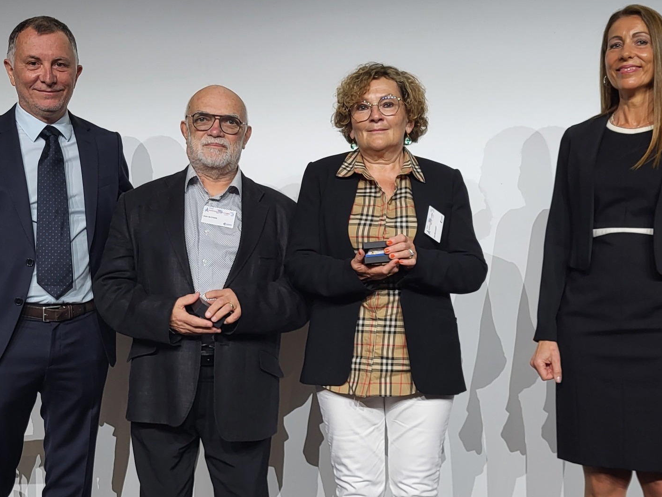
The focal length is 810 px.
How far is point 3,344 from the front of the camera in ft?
7.44

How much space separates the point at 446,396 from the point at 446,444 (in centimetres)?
81

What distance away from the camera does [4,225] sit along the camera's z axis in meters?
2.33

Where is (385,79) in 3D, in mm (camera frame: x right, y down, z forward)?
(157, -485, 2337)

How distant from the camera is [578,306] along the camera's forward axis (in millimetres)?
2161

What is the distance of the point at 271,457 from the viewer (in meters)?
3.03

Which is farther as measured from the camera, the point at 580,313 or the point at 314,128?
the point at 314,128

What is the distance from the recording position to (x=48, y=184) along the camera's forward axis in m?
2.38

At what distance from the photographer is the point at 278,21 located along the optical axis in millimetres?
3116

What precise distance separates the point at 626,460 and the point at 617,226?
2.02ft

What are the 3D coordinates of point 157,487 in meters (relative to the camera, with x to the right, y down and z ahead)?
(-0.49, 0.67, 2.29)

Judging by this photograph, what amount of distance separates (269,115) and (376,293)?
3.68 feet

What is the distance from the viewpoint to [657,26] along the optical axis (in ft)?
7.01

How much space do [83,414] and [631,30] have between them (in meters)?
1.88

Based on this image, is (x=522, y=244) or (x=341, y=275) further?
(x=522, y=244)

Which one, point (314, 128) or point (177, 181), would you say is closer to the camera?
point (177, 181)

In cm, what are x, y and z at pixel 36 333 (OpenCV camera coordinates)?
(-82, 24, 230)

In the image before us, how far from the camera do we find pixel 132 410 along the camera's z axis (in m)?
2.27

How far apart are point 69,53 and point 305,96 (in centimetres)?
95

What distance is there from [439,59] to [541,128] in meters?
0.46

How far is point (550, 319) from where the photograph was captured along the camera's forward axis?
2206 mm
